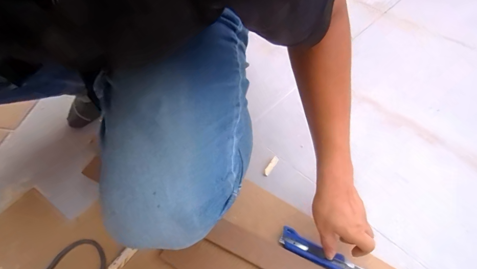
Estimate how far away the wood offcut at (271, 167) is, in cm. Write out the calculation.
Edge pixels: (277, 156), (264, 175)
Physical size ~ 5.1 cm
Size in the image = sqrt((277 - 264)**2 + (175 - 156)**2) = 23 px
Focal length ~ 290 px
Depth = focal length * physical size / size in the image = 290 * 5.1 / 23 = 64.3 cm
